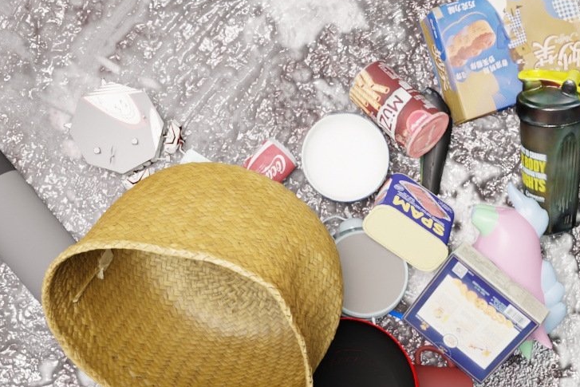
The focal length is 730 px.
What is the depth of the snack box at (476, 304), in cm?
97.0
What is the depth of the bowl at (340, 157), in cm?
98.3
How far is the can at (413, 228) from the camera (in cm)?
98.4
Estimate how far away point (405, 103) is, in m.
0.929
